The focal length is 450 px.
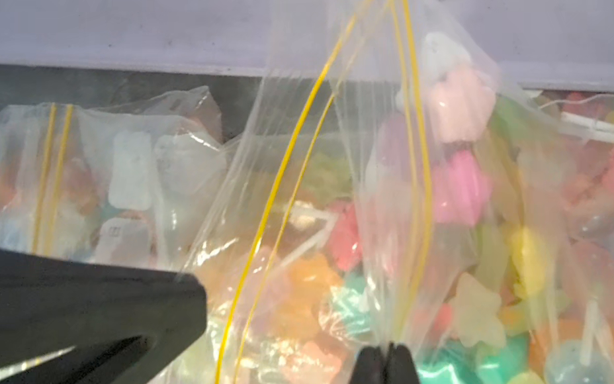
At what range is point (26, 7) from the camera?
206 millimetres

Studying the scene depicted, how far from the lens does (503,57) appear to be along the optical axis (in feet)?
0.487

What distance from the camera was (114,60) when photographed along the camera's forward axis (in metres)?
0.197

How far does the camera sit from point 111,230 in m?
0.176

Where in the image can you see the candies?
[454,177]

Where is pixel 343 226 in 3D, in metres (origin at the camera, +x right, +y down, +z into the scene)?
(0.015, 0.011, 0.164)

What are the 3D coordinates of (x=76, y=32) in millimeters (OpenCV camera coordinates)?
(-97, -65, 201)

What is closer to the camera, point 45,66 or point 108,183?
point 108,183

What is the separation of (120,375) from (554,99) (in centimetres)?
15.1

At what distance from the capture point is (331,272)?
6.51 inches

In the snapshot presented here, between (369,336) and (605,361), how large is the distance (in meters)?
0.076

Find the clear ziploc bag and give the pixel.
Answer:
[358,81]

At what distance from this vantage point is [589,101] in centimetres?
14.0

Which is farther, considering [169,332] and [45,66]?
[45,66]

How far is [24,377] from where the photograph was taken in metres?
0.115

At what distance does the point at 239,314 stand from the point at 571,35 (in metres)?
0.153

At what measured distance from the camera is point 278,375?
175 millimetres

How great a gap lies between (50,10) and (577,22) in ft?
0.705
